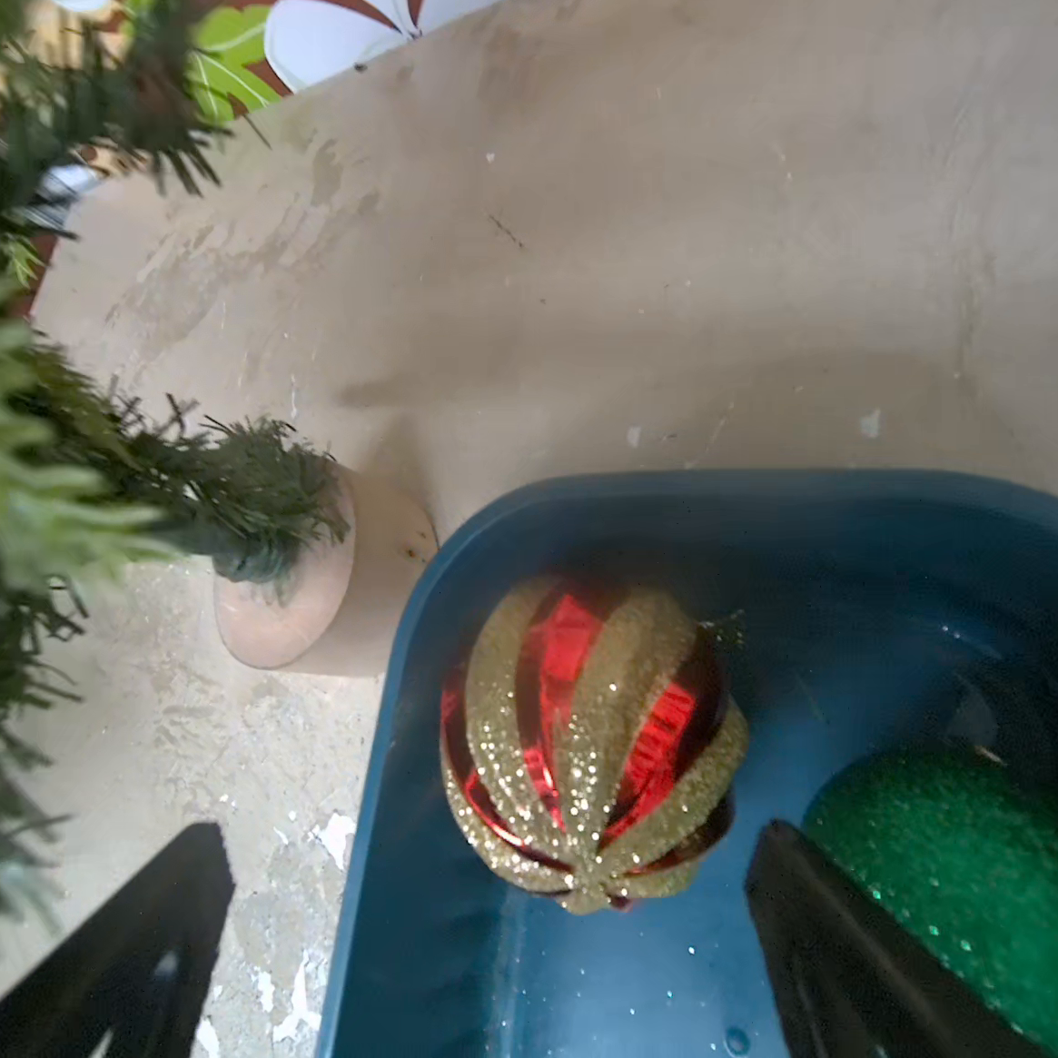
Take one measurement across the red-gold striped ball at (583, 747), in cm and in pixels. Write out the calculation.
Actual size ≈ 6.8 cm
Edge pixels: (440, 731), (740, 765)
Size in pixels = sqrt((740 - 440)^2 + (765 - 731)^2) = 302 px
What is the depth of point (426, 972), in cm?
16.5
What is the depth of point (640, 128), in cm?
25.4
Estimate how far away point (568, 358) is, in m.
0.242
